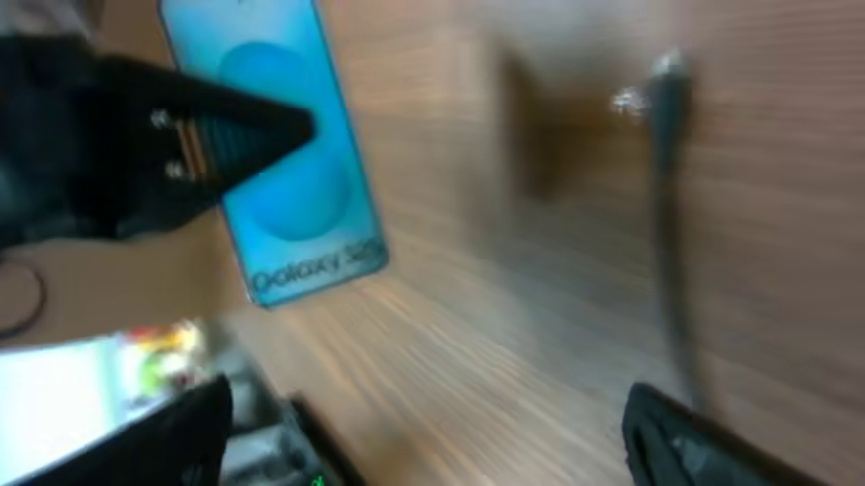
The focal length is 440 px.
Operator: How much distance separates the camera from the phone, in millimeters?
Robot: 193 mm
Operator: Is the phone sitting left or right of the fingertips?
Robot: left
Operator: Up or down, and how much, to bring the fingers in line with the phone in the wrist camera picture, in millimeters?
Robot: up by 71 mm
